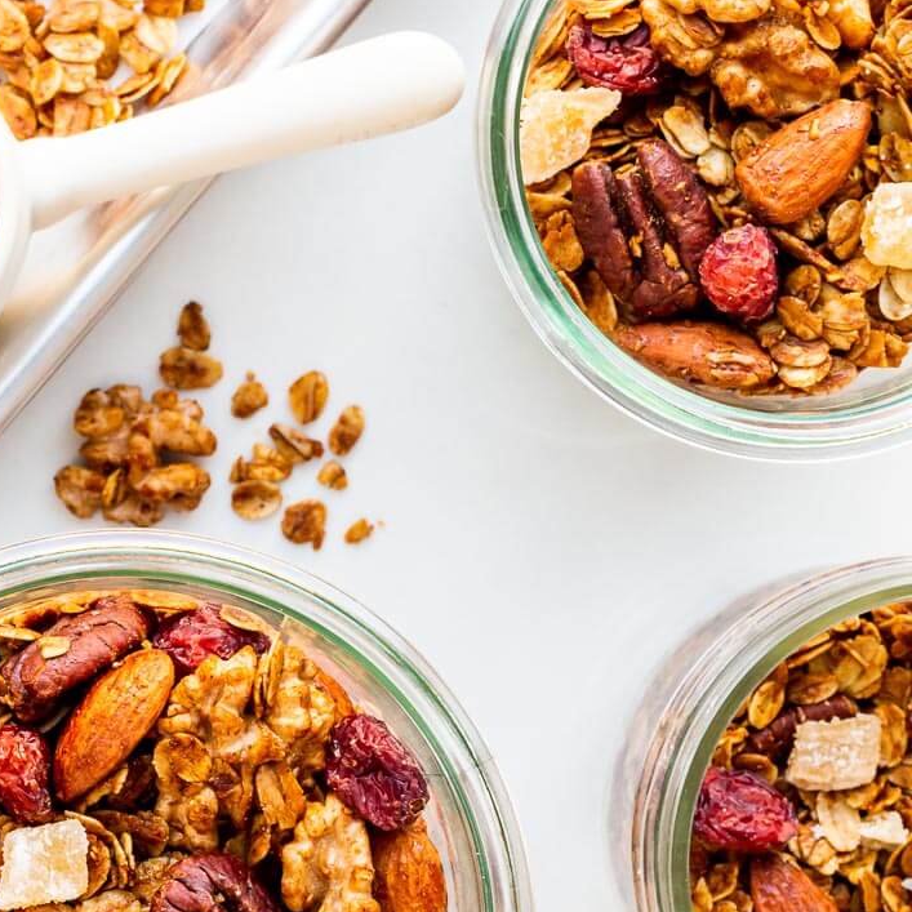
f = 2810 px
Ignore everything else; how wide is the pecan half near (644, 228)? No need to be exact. Approximately 2 centimetres.
